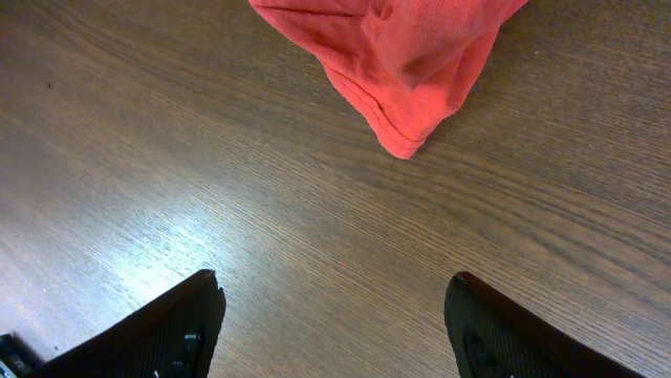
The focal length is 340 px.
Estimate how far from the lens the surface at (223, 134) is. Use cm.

26.3

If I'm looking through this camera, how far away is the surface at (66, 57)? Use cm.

33.0

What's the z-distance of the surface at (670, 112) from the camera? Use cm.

16.7

